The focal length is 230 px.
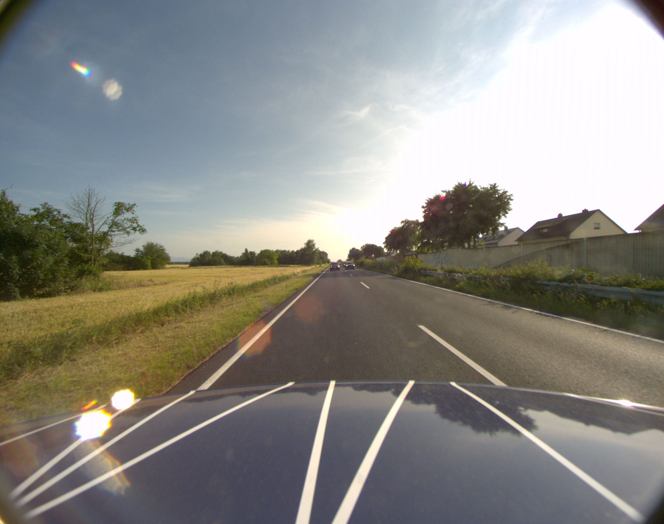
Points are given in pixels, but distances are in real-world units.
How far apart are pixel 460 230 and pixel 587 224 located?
2264cm

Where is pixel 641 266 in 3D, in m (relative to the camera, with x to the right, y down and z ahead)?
(19.50, 0.14, 14.76)

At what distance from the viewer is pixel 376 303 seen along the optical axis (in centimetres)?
914

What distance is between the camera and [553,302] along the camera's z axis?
24.7ft

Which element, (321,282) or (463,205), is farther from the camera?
(463,205)

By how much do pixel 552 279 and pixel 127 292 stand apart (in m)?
26.1

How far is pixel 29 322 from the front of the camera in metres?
8.66

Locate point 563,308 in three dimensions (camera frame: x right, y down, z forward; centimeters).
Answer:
(643, 122, 652)

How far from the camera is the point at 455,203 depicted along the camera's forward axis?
4065 cm

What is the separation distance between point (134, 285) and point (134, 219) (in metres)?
8.83

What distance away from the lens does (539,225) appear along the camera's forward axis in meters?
49.4

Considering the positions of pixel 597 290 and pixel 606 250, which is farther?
pixel 606 250

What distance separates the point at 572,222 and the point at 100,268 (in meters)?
69.8

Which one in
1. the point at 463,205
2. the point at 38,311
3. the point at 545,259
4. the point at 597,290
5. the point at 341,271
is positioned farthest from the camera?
the point at 463,205

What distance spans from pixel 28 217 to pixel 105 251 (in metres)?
9.18

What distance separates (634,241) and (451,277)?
12.5 meters

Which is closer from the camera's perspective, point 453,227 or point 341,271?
point 341,271

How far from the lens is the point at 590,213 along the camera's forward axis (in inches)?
1581

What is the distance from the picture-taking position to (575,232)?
40.1m

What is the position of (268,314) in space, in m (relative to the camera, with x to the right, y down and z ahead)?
(-2.21, 1.69, 7.94)

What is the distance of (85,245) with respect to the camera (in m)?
23.8

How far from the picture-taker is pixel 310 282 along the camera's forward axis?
19.4m

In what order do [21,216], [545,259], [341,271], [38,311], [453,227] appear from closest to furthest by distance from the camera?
1. [38,311]
2. [21,216]
3. [545,259]
4. [341,271]
5. [453,227]
